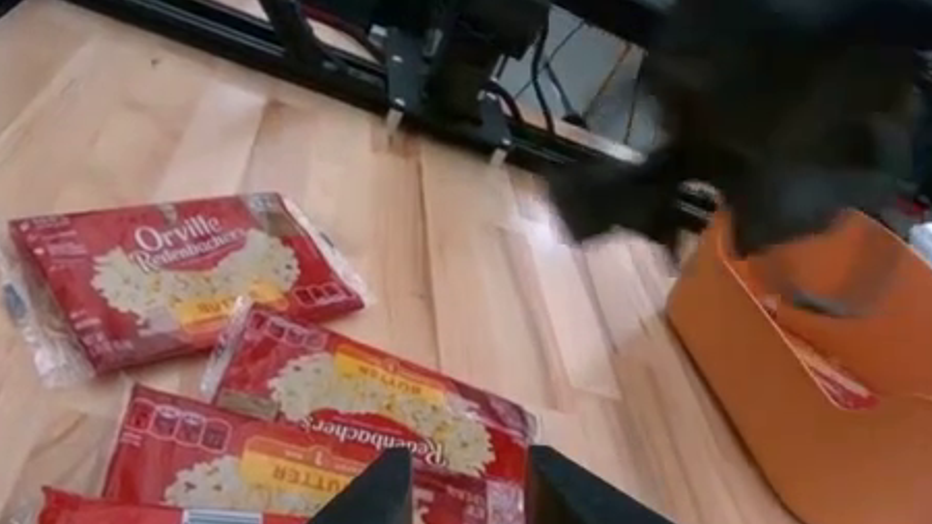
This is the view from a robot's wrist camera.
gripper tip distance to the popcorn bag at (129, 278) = 28cm
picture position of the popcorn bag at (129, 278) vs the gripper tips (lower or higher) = higher
